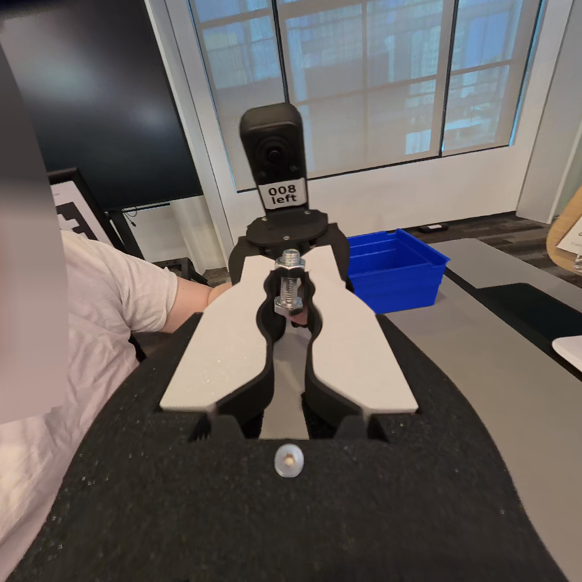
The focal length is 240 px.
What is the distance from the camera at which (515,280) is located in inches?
20.22

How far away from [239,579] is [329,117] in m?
3.064

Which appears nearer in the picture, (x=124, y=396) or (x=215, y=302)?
(x=124, y=396)

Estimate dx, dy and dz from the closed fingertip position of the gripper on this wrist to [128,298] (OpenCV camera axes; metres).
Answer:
(-0.253, 0.021, 0.239)

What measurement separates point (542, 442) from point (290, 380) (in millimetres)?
297

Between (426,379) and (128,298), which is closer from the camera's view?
(426,379)

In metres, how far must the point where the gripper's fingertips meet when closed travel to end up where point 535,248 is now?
2.924

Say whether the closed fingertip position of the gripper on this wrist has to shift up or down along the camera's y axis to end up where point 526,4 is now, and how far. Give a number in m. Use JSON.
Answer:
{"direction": "up", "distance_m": 2.445}

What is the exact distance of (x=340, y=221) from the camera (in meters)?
2.879

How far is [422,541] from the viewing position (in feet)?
0.129

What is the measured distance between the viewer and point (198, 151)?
231.8cm

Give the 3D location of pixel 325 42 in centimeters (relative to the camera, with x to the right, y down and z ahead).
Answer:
(31.1, -224.8, 220.7)

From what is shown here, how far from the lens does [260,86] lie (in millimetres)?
2349

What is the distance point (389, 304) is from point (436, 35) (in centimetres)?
308.4

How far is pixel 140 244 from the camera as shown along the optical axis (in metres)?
2.914

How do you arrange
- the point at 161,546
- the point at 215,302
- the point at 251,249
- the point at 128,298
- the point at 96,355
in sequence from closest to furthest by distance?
the point at 161,546
the point at 215,302
the point at 251,249
the point at 96,355
the point at 128,298

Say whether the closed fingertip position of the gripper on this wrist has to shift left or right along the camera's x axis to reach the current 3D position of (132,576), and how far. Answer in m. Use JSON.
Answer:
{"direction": "left", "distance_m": 0.023}

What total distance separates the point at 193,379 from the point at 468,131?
3526mm

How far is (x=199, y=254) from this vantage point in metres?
2.812

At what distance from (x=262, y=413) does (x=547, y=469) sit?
31.0 cm

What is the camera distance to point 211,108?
2.355 meters

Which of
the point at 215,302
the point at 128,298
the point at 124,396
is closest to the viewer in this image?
the point at 124,396

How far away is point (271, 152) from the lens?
17.8 centimetres

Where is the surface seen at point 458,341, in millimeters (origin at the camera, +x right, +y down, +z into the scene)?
(273, 82, 397)

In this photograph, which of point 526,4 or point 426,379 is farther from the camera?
point 526,4

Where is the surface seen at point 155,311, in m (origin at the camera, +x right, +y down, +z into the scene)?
(-0.223, 0.034, 0.401)

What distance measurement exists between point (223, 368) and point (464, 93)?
3.480 metres
